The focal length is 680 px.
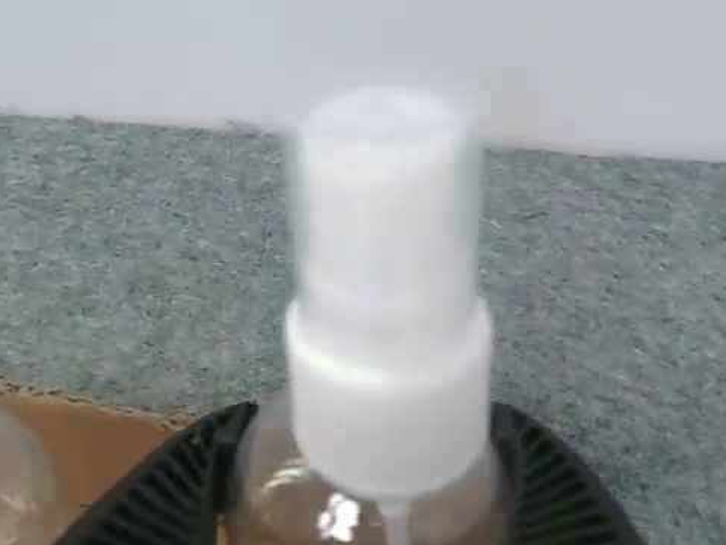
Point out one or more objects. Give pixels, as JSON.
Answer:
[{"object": "capped bottle", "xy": [364, 541]}]

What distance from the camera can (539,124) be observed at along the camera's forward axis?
0.39 metres

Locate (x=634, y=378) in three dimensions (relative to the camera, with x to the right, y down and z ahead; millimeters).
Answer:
(116, 45, 295)

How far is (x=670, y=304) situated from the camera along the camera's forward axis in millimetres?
318

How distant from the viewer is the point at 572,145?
39.6cm

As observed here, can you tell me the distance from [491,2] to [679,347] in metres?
0.19

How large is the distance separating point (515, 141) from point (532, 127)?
1.2 cm

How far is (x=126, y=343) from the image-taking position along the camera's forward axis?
29.4cm

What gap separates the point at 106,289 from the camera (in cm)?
31.2

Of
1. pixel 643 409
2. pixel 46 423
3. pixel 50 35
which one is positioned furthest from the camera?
pixel 50 35

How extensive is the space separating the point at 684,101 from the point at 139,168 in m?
0.30

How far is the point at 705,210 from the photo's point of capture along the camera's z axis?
355 millimetres

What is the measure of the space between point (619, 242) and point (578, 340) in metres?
0.06

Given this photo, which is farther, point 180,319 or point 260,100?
point 260,100

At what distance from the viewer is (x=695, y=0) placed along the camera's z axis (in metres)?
0.34

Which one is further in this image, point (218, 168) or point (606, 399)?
point (218, 168)

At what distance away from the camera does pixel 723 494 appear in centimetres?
26.0

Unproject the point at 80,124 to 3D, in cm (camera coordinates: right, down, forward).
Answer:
(-16.0, -8.4, 38.4)
